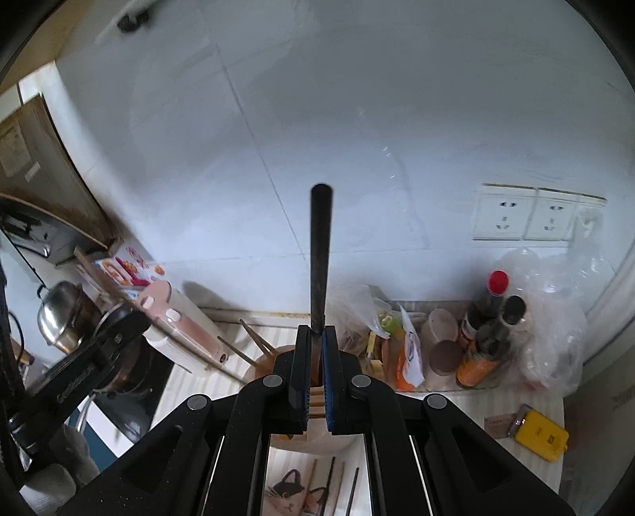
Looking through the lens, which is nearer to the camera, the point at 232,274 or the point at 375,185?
the point at 375,185

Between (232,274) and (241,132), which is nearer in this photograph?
(241,132)

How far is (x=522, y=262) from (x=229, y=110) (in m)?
0.475

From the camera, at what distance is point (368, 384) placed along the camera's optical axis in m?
0.074

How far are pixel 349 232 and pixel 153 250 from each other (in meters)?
0.457

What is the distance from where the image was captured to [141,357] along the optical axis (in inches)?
20.41

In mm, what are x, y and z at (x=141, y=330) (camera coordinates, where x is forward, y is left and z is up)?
(150, 136, -46)

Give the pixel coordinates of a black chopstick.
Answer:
[320, 254]

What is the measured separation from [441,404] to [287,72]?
28.3cm

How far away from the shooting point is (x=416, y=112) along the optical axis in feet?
0.649

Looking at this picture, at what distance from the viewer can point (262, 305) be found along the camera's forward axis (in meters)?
0.566

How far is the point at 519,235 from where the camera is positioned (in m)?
0.267

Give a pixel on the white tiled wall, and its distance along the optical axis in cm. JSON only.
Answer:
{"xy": [357, 119], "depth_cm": 21.9}

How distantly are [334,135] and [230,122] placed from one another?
126 millimetres

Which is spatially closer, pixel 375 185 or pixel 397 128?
pixel 397 128

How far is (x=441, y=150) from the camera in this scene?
222mm

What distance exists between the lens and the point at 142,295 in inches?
18.08

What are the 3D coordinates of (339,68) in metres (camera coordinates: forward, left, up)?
(0.177, -0.022, 0.197)

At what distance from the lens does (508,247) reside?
292mm
